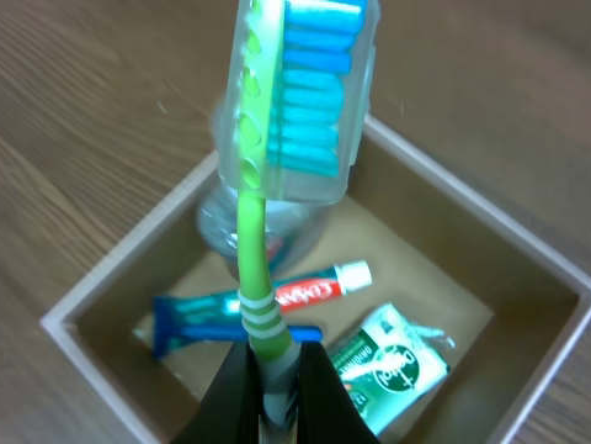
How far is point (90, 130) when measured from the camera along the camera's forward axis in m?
0.330

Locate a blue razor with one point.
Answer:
[305,333]

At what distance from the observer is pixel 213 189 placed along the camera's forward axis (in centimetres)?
21.0

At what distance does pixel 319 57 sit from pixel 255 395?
0.066 metres

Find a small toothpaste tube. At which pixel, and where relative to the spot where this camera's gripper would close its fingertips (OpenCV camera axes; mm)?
[315,290], offset (18, 12, 176)

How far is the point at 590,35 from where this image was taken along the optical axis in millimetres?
361

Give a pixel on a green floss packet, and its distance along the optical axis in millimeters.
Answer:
[390, 363], 241 millimeters

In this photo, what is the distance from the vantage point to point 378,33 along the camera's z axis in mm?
361

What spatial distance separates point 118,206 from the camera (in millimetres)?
308

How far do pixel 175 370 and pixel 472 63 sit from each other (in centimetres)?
34.6

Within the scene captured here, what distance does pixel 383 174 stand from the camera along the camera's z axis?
0.248m

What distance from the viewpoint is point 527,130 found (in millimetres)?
332

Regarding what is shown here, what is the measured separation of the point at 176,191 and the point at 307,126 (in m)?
0.147

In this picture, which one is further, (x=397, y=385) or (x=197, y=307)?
(x=197, y=307)

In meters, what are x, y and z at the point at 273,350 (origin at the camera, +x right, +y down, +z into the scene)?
(-0.004, 0.026, 0.080)

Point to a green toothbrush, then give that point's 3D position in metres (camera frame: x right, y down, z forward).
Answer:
(254, 247), at (-0.008, 0.005, 0.077)

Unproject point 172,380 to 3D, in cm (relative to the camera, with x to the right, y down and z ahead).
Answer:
(-8.3, 10.7, 26.5)

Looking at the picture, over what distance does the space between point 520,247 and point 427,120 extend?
16.1cm

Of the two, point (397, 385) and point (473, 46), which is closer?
point (397, 385)

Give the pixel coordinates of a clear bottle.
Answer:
[230,222]

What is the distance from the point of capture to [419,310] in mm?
285

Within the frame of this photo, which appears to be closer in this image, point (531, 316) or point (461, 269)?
point (531, 316)
